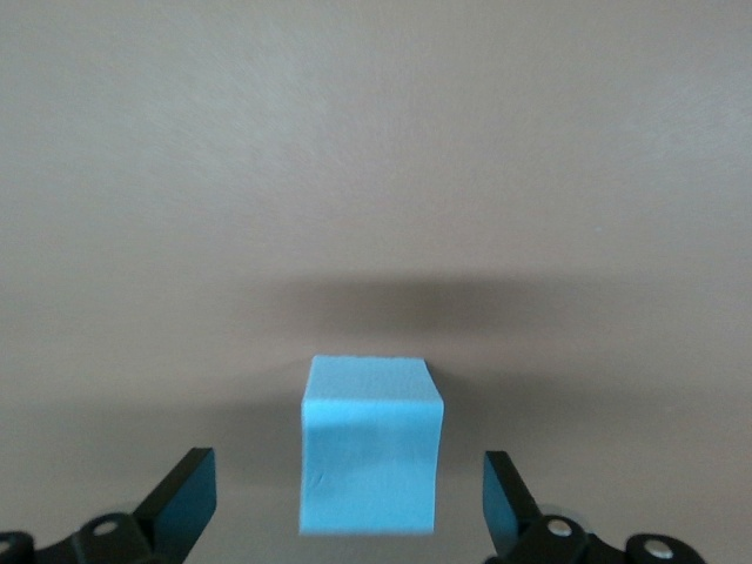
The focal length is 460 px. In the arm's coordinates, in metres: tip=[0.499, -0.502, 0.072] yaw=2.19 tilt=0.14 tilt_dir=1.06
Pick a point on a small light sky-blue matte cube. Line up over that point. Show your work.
Small light sky-blue matte cube: pixel (371, 410)
Going straight down, the gripper lands at: (350, 426)
Error right in the picture ≈ 0.009 m
Error up in the picture ≈ 0.007 m
Picture right, in the arm's axes = (cos(yaw), sin(yaw)) = (cos(2.19), sin(2.19)) = (-0.580, 0.814)
Picture up, in the arm's axes = (-sin(yaw), cos(yaw)) = (-0.814, -0.580)
Move = error right × picture right + error up × picture up = 0.009 × (-0.580, 0.814) + 0.007 × (-0.814, -0.580) = (-0.011, 0.003) m
New position = tip + move = (0.499, -0.502) + (-0.011, 0.003) = (0.488, -0.499) m
Length of the move = √((-0.011)² + 0.003²) = 0.011 m
Lined up before moving (within 0.02 m)? 0.011 < 0.02, so yes
